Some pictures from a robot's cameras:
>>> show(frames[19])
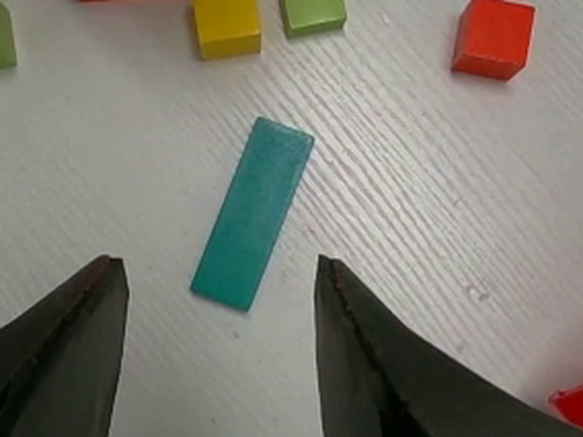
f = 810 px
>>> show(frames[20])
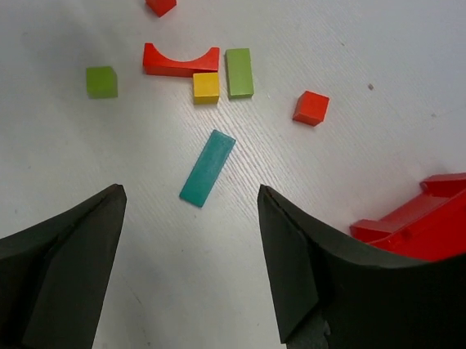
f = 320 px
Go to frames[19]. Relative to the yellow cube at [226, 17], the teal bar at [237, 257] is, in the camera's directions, 0.004 m right, 0.095 m down and 0.003 m forward.
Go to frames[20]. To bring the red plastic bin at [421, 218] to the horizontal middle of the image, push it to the left.
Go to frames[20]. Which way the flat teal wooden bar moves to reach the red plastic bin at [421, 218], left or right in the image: right.
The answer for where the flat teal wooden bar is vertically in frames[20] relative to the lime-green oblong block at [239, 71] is down.
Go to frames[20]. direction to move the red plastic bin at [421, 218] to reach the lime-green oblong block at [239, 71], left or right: left
